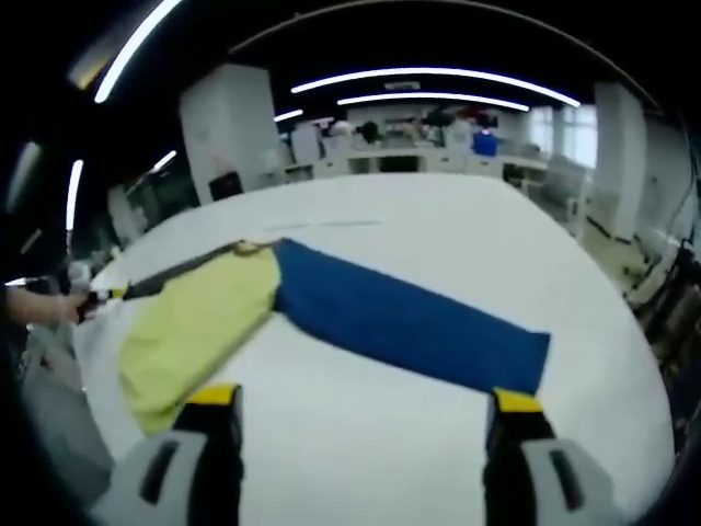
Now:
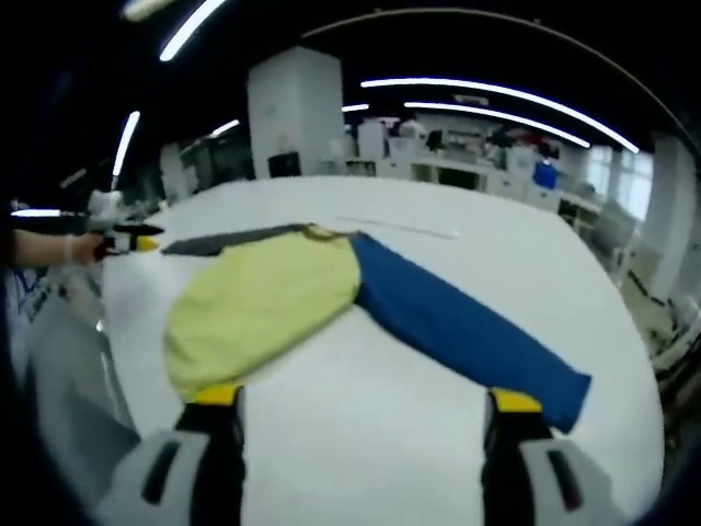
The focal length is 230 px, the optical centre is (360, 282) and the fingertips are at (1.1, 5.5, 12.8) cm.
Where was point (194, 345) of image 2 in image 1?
[141, 379]
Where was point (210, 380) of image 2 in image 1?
[157, 408]
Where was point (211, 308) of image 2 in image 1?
[153, 342]
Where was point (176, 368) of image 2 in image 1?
[130, 401]
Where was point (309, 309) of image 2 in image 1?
[233, 325]
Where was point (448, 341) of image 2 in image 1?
[370, 330]
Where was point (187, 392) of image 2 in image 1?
[142, 422]
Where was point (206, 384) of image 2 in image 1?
[155, 411]
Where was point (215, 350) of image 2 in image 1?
[158, 379]
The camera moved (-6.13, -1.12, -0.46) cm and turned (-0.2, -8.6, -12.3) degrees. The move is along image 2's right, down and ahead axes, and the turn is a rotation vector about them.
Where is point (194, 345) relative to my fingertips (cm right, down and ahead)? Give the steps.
Same point in image 1: (141, 379)
Lens distortion: too large to triangulate
Depth ≈ 19.0 cm
Right of the camera ≈ -17.5 cm
Down from the camera ≈ 6.7 cm
Offset = (right, down, depth) - fingertips = (-17.5, 6.7, 19.0) - (1.1, 5.5, 12.8) = (-18.6, 1.2, 6.2) cm
Between the fingers? no
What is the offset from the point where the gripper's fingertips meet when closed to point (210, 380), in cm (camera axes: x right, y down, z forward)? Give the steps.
Same point in image 1: (157, 408)
Lens distortion: too large to triangulate
Depth ≈ 17.0 cm
Right of the camera ≈ -14.2 cm
Down from the camera ≈ 9.4 cm
Offset = (right, down, depth) - fingertips = (-14.2, 9.4, 17.0) - (1.1, 5.5, 12.8) = (-15.3, 3.9, 4.2) cm
Between the fingers? no
